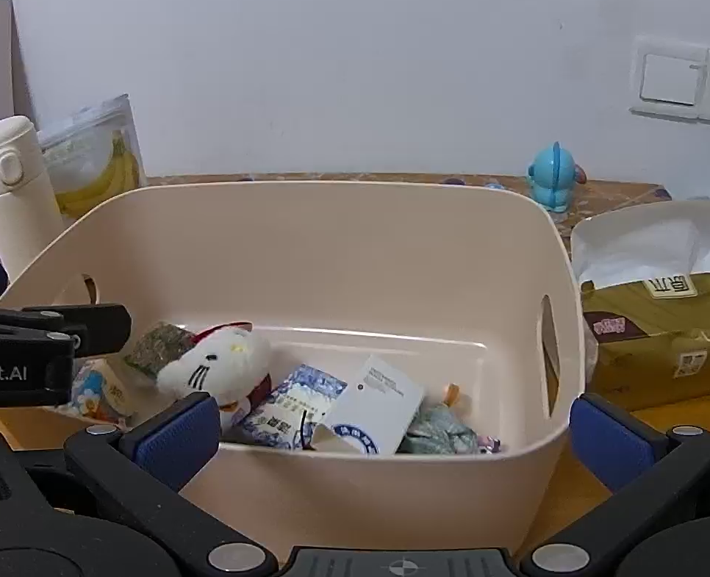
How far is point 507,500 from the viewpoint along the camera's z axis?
7.24 inches

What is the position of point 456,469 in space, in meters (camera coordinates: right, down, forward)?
(0.031, 0.058, 0.167)

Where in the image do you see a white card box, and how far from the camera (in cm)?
(375,404), 24.6 cm

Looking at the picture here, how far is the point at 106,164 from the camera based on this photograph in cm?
47.0

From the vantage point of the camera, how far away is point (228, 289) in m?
0.394

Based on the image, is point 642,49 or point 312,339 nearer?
point 312,339

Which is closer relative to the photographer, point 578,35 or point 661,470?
point 661,470

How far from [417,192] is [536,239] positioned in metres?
0.078

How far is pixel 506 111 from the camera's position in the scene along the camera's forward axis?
56.5 cm

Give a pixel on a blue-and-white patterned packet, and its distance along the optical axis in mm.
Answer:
(290, 404), 312 mm

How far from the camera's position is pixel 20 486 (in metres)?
0.067

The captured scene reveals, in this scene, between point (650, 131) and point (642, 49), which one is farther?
point (650, 131)

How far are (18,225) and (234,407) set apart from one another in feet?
0.772

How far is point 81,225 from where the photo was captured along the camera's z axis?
12.96 inches

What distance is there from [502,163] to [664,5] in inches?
10.39

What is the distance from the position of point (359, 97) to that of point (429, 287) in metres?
0.313

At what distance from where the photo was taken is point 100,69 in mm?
610

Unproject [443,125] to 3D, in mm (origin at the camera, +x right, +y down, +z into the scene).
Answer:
(97, -182, 588)

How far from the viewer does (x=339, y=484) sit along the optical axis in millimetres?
180
